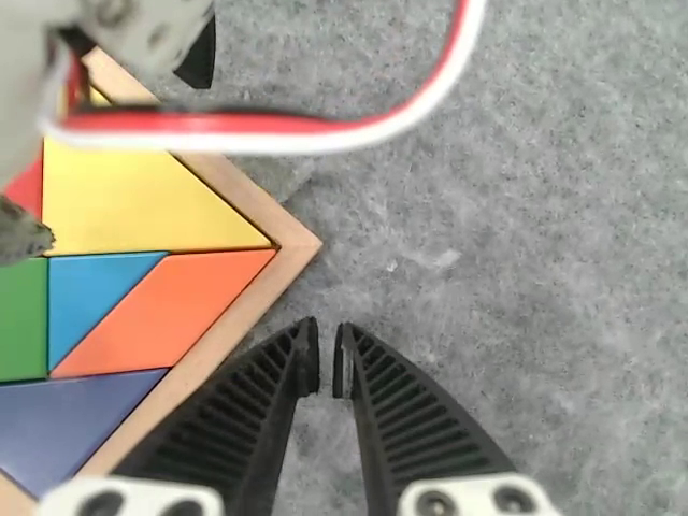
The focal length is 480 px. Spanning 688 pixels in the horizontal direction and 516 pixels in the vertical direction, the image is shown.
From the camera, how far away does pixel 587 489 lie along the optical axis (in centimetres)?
17.9

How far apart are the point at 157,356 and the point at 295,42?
12.9 cm

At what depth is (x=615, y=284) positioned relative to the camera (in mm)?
202

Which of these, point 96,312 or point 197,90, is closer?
point 96,312

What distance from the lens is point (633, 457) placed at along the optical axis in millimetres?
186

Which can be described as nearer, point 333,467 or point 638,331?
point 333,467

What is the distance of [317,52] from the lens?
0.194m

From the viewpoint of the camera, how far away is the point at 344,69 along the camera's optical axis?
0.195m

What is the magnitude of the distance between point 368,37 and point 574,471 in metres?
0.187

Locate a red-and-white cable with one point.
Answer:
[270, 133]

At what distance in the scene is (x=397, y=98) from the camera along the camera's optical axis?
0.648ft

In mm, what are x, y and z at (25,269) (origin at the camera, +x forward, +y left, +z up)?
(146, 99, -3)

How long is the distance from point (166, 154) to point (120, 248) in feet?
0.116

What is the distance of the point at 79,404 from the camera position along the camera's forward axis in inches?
5.55

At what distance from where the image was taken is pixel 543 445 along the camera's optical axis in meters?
0.179

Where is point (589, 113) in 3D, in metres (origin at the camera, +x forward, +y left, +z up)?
(0.218, -0.106, 0.065)

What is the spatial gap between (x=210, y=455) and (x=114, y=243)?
0.310ft

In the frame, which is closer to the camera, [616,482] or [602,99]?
[616,482]
